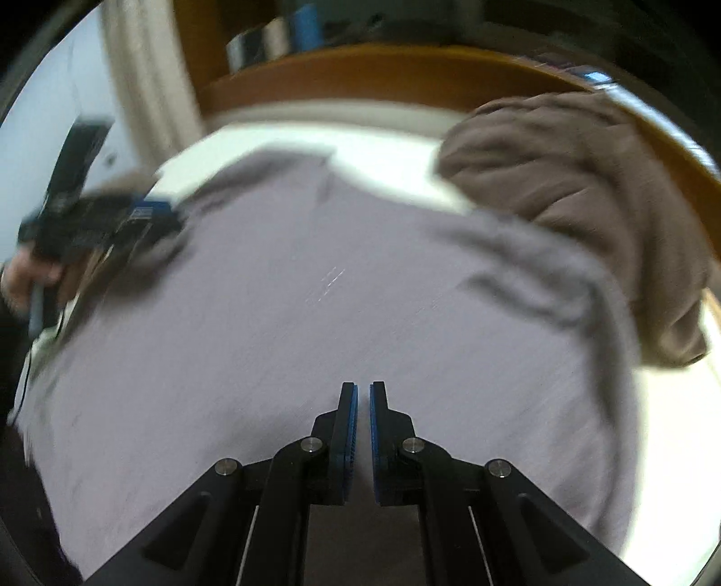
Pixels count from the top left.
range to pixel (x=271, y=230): 22.9 cm
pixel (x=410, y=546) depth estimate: 9.7 cm
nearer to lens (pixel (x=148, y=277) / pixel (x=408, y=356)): pixel (x=408, y=356)
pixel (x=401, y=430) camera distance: 8.4 cm
